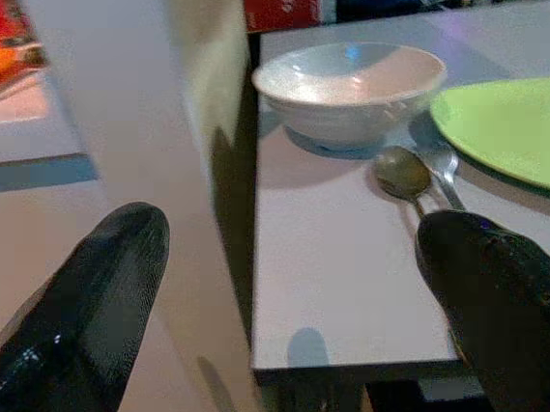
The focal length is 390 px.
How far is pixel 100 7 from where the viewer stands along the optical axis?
22.4cm

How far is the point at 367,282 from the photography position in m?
0.21

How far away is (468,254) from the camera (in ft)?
0.27

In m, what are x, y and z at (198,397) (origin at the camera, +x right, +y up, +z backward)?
(-0.106, -0.263, -0.540)

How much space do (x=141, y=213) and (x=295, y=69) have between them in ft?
1.01

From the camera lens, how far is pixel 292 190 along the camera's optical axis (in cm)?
29.2

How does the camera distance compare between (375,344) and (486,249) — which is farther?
(375,344)

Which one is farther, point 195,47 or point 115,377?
point 195,47

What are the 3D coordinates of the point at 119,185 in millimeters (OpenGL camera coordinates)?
(-126, 17, -310)

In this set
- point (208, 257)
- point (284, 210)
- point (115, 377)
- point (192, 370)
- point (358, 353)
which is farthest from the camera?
point (192, 370)

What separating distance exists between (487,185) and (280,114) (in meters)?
0.16

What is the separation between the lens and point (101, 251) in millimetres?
71

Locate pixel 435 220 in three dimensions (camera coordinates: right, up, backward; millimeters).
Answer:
(39, -3, -97)

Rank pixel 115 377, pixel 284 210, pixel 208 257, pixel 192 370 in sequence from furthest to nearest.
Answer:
pixel 192 370
pixel 208 257
pixel 284 210
pixel 115 377

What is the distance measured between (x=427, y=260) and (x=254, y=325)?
0.12m

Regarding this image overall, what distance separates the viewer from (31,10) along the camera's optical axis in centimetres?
22.8

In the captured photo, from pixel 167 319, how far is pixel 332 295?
0.905 ft

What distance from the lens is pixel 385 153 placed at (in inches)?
12.13

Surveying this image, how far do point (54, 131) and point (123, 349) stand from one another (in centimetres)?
26.2

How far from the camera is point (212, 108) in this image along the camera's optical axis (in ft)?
1.11

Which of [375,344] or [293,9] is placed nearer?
[375,344]

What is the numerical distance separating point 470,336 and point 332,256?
0.15 meters

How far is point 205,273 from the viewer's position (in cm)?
37.3
